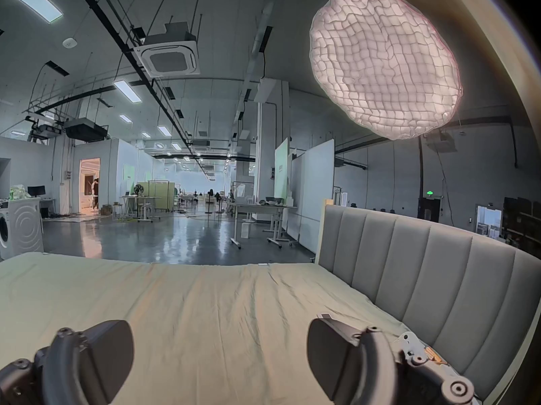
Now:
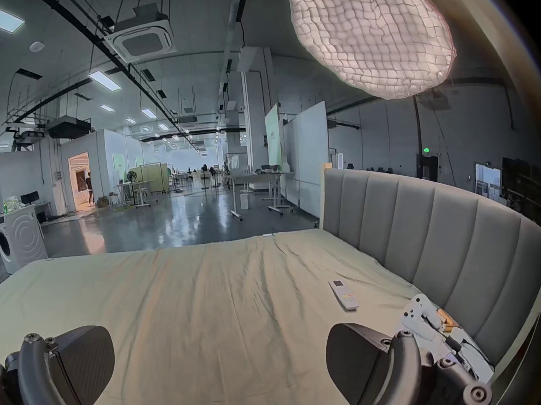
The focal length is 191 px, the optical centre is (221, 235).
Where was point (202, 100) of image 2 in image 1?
[217, 126]
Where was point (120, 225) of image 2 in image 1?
[120, 235]
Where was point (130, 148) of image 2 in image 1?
[141, 161]
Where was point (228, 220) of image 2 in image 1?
[226, 247]
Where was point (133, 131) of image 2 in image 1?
[146, 146]
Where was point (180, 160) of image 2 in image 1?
[188, 182]
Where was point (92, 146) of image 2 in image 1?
[105, 153]
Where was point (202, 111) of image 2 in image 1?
[216, 137]
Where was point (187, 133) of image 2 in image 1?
[198, 156]
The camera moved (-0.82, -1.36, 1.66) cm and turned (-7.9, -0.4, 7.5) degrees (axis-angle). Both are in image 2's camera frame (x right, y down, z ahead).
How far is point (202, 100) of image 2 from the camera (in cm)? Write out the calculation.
Same point in image 1: (217, 126)
Lens distortion: too large to triangulate
Depth by eye ~ 650.4 cm
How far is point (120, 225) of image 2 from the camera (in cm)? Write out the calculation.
Same point in image 1: (120, 235)
Lens distortion: too large to triangulate
Depth by eye ~ 365.9 cm
